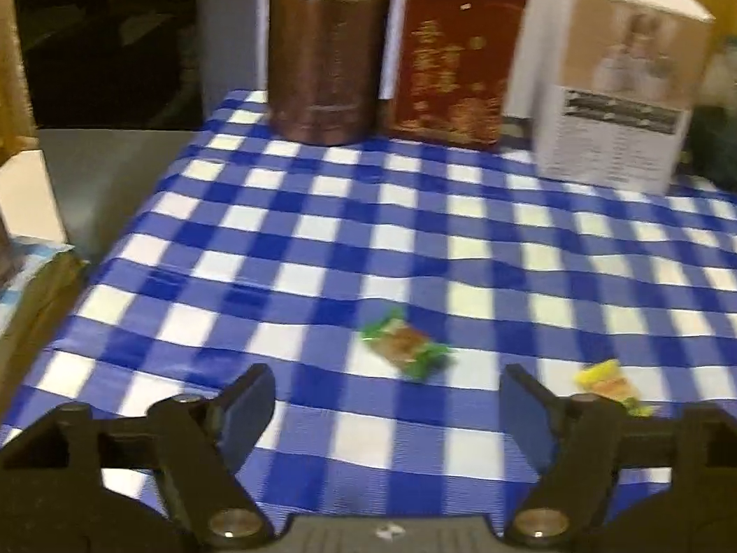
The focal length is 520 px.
A snug case is made for the brown canister and another for the green snack at [403, 345]. Which case should the gripper reach for to store the brown canister, the bigger box or the smaller box? -> the bigger box
If the brown canister's image x-coordinate (increasing rightward) were mistakenly reported using the red packet at [456, 60]'s, would the value be too small or too large? -> too large
After turning this image a quarter turn counterclockwise, is the yellow snack at [610, 379] above or below the red packet at [456, 60]? -> above
Is the strip of image to the left of the white box at [623, 83] wider than the strip to its right? -> yes
After mirroring the image horizontally, which of the two has the smaller x coordinate, the yellow snack at [610, 379] or the green snack at [403, 345]? -> the yellow snack
Which would more easily pass through a narrow gap, the green snack at [403, 345] or the brown canister? -> the green snack
